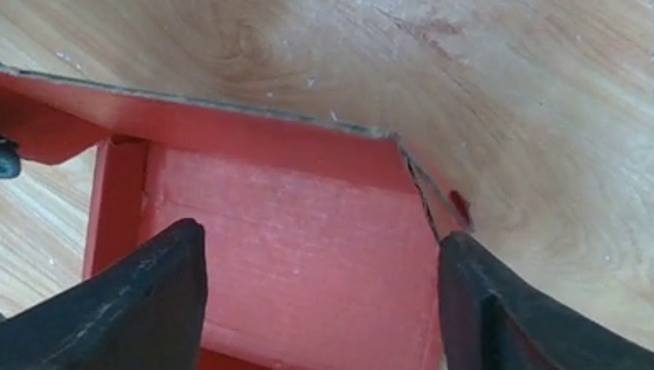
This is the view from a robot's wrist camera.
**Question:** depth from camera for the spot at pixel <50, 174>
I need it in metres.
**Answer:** ~0.294 m

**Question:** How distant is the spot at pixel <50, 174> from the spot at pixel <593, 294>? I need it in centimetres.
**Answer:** ~21.4 cm

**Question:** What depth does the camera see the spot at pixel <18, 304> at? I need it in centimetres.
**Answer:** ~31.3 cm

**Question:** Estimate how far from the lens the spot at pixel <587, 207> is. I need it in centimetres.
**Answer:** ~22.5 cm

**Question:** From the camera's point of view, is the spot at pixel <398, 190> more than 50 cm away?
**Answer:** No

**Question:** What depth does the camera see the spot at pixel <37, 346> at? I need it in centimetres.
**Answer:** ~8.4 cm

